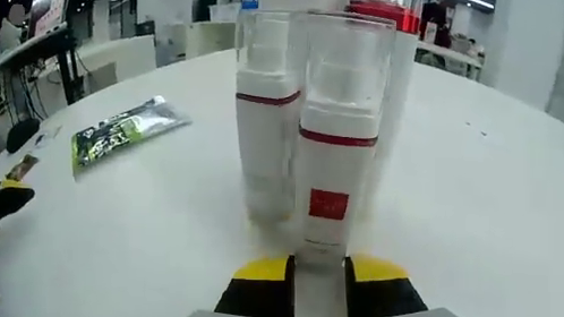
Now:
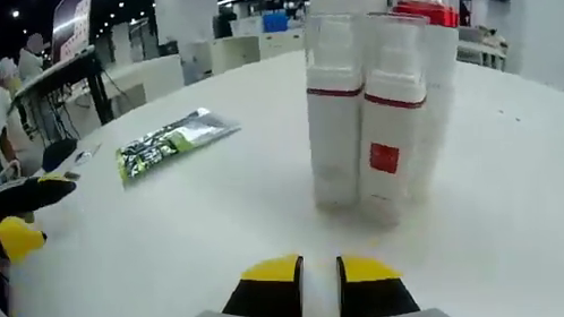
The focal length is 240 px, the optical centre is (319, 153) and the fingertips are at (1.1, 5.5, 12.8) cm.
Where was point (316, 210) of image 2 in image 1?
[249, 220]
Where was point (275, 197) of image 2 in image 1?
[215, 202]
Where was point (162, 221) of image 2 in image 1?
[106, 217]
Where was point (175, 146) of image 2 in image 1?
[126, 136]
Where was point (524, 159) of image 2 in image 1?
[485, 176]
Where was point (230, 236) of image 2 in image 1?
[167, 240]
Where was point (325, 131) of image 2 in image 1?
[255, 140]
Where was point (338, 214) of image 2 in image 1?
[272, 226]
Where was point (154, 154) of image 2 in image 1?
[106, 143]
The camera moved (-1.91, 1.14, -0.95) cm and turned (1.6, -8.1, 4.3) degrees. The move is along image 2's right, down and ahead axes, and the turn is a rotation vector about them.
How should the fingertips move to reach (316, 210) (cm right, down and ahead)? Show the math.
Match in image 1: (249, 220)
Lens distortion: too large to triangulate
Estimated depth ≈ 17.3 cm
Right of the camera = (x - centre x) * depth / focal length = (316 - 319) * 17.3 / 240 = -0.2 cm
Down from the camera = (y - centre y) * depth / focal length = (210 - 153) * 17.3 / 240 = 4.1 cm
Offset = (right, down, depth) - fingertips = (-0.2, 4.1, 17.3) - (1.1, 5.5, 12.8) = (-1.3, -1.4, 4.5) cm
If I closed now, would that point be between the fingertips? no
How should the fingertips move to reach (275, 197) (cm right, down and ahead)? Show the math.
Match in image 1: (215, 202)
Lens distortion: too large to triangulate
Estimated depth ≈ 18.6 cm
Right of the camera = (x - centre x) * depth / focal length = (275 - 319) * 18.6 / 240 = -3.4 cm
Down from the camera = (y - centre y) * depth / focal length = (197 - 153) * 18.6 / 240 = 3.4 cm
Offset = (right, down, depth) - fingertips = (-3.4, 3.4, 18.6) - (1.1, 5.5, 12.8) = (-4.5, -2.1, 5.8) cm
If I closed now, would that point be between the fingertips? no
